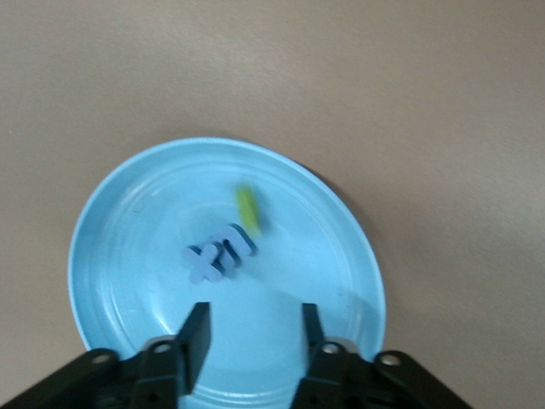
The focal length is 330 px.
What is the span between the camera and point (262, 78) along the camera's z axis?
193 millimetres

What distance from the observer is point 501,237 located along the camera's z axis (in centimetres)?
18.7

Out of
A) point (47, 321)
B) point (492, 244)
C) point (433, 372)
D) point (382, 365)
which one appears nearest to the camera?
point (382, 365)

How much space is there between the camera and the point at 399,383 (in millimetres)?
97

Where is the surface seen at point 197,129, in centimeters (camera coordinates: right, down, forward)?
(-4.8, -4.9, 20.6)

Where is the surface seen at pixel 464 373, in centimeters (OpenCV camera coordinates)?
(11.9, 10.4, 20.6)

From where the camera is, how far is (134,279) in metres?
0.225

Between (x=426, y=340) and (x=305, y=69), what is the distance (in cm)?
18.1

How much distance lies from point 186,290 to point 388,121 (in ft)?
0.544

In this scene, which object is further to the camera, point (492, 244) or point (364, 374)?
point (492, 244)

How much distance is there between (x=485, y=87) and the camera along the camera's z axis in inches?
6.85

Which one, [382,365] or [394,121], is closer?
[382,365]

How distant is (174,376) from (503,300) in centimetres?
19.2

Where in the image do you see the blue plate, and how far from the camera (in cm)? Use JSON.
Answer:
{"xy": [111, 281], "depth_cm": 22.3}

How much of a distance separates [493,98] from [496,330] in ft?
0.444

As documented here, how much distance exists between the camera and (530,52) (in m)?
0.167

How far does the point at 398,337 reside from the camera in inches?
8.21

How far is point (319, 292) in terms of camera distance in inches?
8.01
